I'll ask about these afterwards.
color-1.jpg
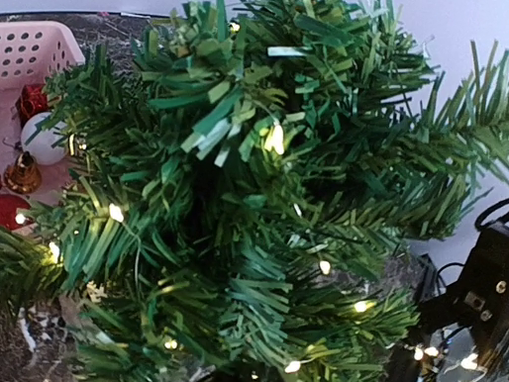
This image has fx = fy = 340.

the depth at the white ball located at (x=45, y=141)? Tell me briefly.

25.9cm, roughly.

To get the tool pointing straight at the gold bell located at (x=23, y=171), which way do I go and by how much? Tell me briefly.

About 18.8cm to the left and 0.9cm up.

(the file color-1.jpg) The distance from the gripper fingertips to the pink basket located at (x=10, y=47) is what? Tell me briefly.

That's about 34.3cm.

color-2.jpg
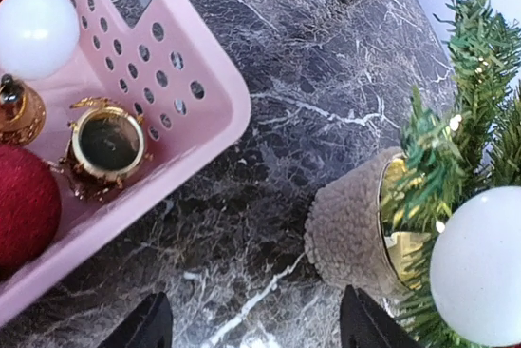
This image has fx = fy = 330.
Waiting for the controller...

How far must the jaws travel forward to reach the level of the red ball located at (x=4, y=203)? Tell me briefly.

Looks like 1.0cm.

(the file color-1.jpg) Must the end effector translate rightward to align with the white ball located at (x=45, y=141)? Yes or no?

No.

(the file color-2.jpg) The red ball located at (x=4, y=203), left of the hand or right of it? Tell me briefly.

It's left for the red ball located at (x=4, y=203).

